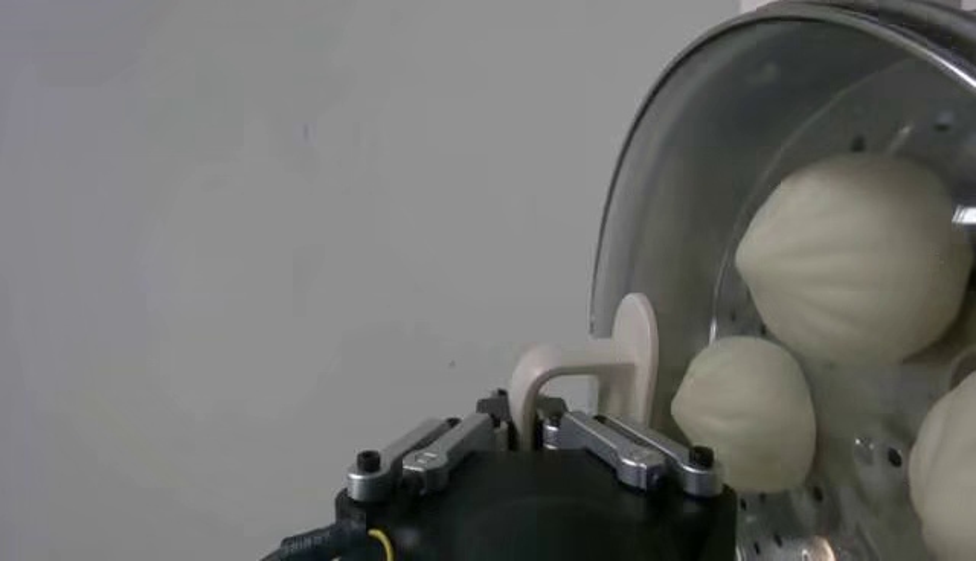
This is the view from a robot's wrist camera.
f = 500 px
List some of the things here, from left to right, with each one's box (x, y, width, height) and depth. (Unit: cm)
white steamed bun: [671, 337, 145, 155]; 23.2 cm
white steamed bun: [735, 154, 238, 210]; 17.2 cm

